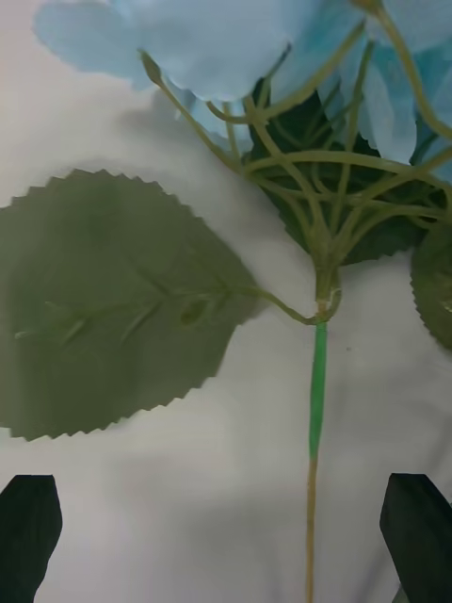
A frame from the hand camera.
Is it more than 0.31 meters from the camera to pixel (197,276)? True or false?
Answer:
False.
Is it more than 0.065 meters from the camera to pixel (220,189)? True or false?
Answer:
True.
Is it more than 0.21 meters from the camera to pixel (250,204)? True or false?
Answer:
False.
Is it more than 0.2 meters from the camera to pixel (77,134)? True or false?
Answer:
False.
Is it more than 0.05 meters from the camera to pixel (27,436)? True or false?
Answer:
True.
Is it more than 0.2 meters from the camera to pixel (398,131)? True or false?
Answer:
False.
